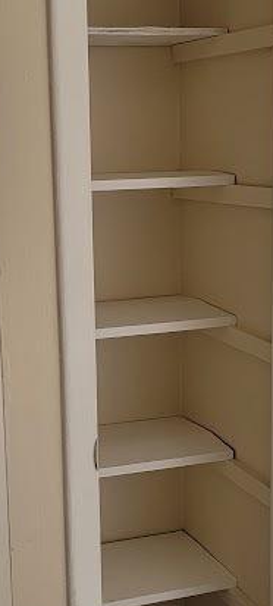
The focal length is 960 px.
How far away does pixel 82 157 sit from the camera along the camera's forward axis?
158cm

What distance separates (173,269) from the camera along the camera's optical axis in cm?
237

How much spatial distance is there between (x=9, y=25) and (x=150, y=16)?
824 mm

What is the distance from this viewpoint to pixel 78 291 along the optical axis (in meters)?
1.62

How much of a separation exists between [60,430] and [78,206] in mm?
384

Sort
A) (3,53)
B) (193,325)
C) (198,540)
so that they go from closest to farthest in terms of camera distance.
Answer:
(3,53) → (193,325) → (198,540)

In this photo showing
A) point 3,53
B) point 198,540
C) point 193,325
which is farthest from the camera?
point 198,540

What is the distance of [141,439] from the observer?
2.22 m

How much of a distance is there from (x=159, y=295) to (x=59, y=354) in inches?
30.3

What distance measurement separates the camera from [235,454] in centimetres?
216

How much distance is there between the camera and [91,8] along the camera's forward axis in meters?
2.19

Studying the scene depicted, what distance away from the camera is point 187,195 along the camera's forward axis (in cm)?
225

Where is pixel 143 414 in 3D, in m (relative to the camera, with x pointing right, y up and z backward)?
(0.02, -0.28, -2.39)

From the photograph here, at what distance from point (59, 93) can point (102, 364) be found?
89 cm

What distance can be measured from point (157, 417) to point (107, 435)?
0.21 m

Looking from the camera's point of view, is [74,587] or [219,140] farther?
[219,140]

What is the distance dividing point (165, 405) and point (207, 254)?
425mm

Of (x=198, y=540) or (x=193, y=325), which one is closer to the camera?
(x=193, y=325)

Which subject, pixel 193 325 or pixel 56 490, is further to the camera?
pixel 193 325

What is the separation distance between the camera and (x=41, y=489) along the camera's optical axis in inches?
64.6

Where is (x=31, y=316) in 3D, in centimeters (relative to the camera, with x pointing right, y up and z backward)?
(-18, -2, -159)

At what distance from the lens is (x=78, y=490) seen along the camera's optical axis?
1.66 meters

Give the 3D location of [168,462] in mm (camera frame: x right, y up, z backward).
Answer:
(66, -339, -2036)
